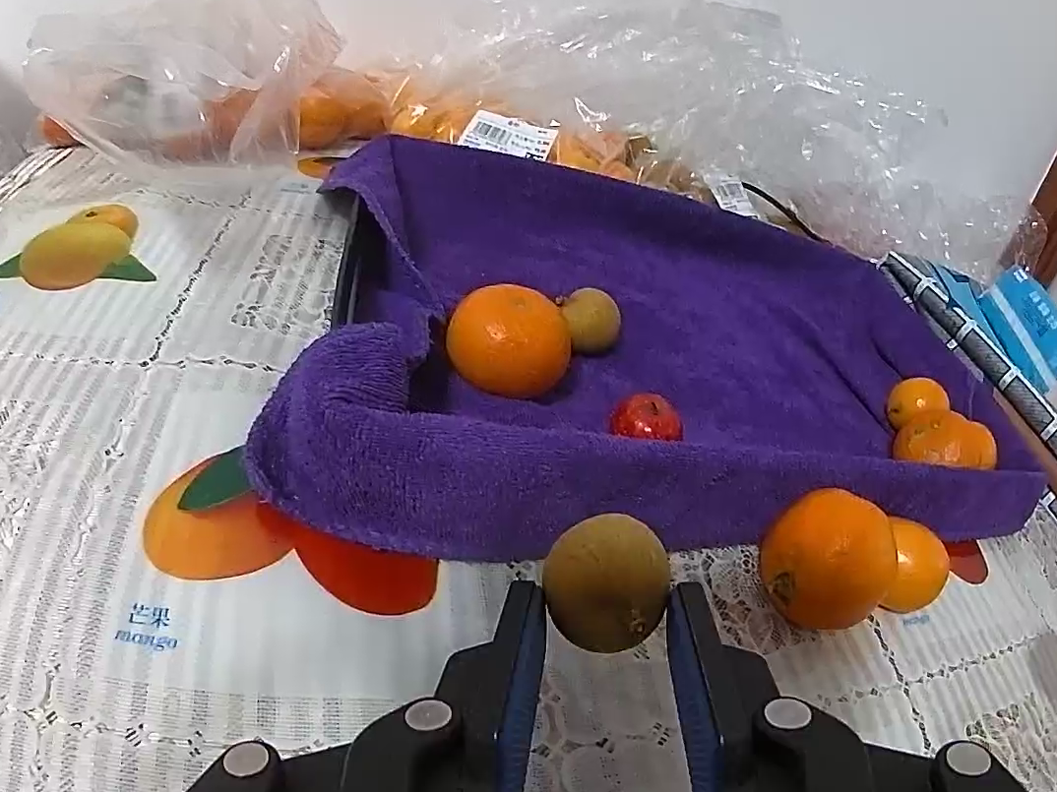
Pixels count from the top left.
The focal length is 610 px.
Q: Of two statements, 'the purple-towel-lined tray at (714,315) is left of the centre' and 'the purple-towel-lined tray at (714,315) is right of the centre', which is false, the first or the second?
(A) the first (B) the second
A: A
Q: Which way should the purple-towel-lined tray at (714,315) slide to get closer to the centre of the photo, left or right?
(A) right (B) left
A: B
